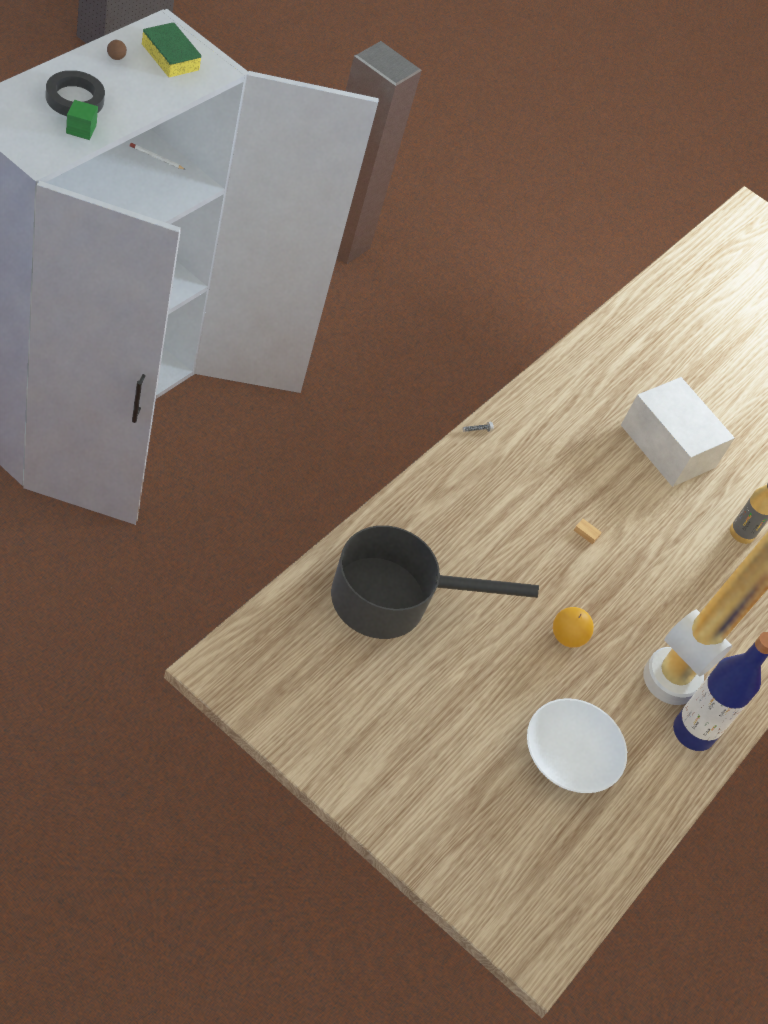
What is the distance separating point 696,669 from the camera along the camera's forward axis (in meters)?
2.445

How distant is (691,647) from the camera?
2.438m

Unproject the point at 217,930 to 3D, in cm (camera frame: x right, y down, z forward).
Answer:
(-33.5, 84.2, 298.1)

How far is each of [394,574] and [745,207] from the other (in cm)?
141.3

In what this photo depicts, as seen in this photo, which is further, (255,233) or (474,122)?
(474,122)

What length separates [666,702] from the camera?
2.536m

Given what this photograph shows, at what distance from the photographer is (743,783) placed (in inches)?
136.24

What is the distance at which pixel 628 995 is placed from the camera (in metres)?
3.091

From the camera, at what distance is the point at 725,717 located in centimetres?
240.4

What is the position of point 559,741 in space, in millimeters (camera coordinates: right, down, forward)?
(290, 379, 2445)

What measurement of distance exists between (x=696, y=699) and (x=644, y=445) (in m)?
0.615

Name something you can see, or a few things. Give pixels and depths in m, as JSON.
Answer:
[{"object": "bowl", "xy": [577, 745], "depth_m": 2.448}, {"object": "pot", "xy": [397, 582], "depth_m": 2.562}]

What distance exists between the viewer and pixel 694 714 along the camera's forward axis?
2441mm

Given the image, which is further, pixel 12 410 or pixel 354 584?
pixel 12 410

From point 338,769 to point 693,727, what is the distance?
60.0 cm

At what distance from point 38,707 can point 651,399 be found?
1448 millimetres

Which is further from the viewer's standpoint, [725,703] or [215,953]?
[215,953]

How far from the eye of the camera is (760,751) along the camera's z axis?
138.73 inches
